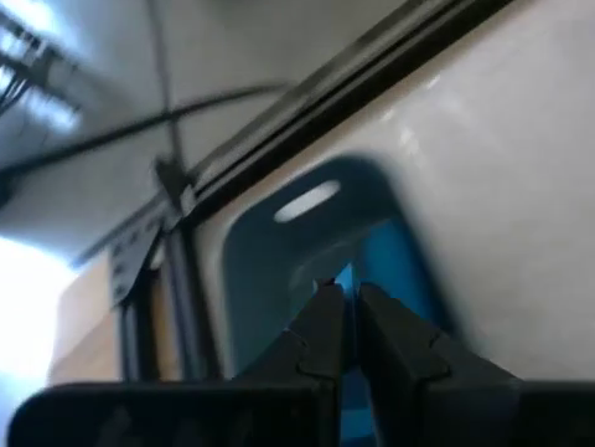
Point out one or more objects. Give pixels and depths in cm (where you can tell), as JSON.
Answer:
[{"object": "bright blue block", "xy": [345, 279]}, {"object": "grey bin", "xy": [243, 266], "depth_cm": 22.1}]

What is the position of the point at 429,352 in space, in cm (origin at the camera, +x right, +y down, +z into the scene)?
(2.2, 2.2, 6.6)

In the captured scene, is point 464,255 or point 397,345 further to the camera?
point 464,255

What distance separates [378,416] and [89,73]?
3222mm

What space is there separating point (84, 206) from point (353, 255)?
7.293 feet

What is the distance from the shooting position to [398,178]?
0.806 ft

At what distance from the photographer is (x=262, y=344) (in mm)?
203

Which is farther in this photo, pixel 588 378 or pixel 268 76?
pixel 268 76

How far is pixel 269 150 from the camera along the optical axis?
0.296 meters

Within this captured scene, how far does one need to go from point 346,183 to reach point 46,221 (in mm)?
2517

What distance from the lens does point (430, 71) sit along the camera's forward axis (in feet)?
0.869

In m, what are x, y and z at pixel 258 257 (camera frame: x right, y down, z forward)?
(-0.022, 0.019, 0.230)

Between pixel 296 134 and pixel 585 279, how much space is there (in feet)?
0.641

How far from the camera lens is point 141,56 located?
8.098 feet

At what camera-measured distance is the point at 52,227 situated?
2223mm

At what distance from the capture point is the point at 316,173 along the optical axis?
7.99 inches

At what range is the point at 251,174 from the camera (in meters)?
0.306

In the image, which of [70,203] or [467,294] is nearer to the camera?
[467,294]
